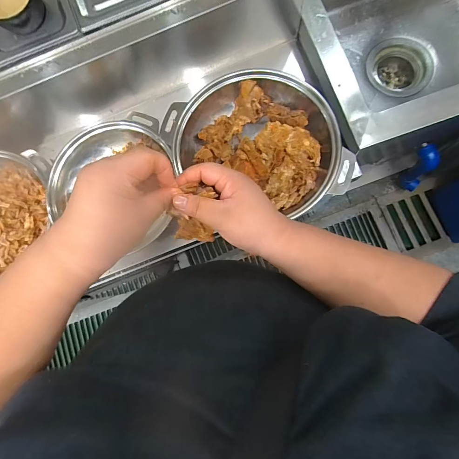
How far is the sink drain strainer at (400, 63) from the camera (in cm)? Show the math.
Edge pixels: (365, 67), (435, 67)
Physical size ≈ 21.4 cm
Size in pixels = 435 − 365 = 70 px
Focal length ≈ 290 px
Distance = focal length × physical size / size in pixels = 290 × 21.4 / 70 = 88.7 cm
